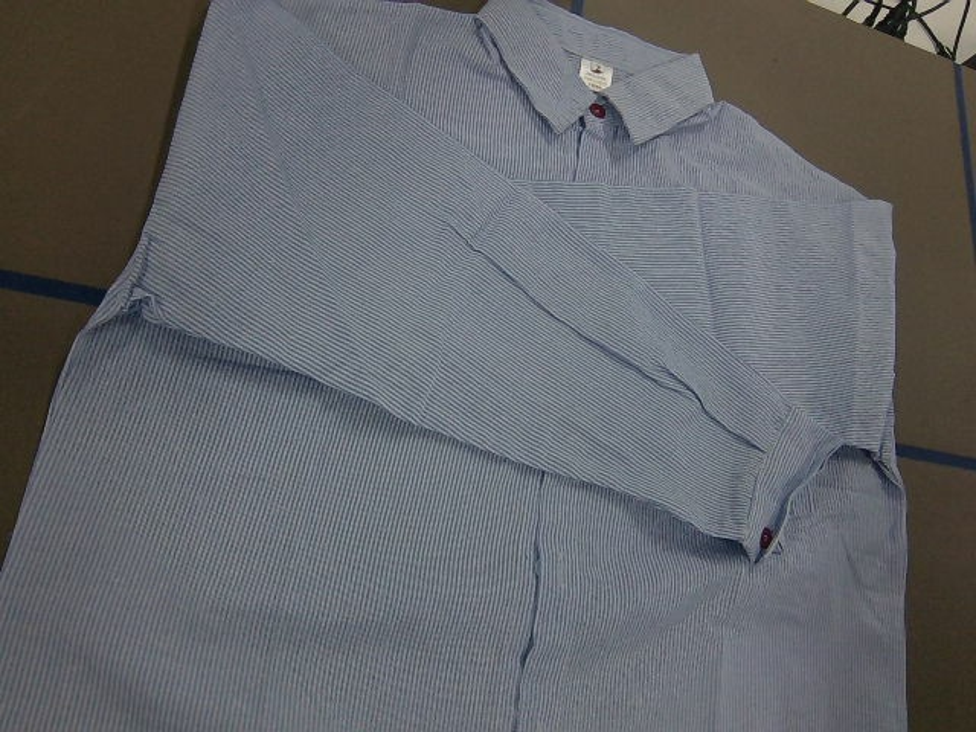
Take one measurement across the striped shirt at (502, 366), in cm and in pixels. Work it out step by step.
Actual size ≈ 54.6 cm
Edge pixels: (64, 366), (892, 366)
Size in pixels = 892 − 64 = 828 px
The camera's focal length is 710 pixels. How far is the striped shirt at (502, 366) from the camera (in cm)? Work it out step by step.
Depth = focal length × actual size ÷ size in pixels = 710 × 54.6 ÷ 828 = 46.8 cm
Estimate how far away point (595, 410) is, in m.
0.451
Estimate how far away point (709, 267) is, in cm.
51.6
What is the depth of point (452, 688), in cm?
38.1
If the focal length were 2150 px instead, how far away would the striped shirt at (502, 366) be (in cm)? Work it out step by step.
Depth = focal length × actual size ÷ size in pixels = 2150 × 54.6 ÷ 828 = 141.8 cm
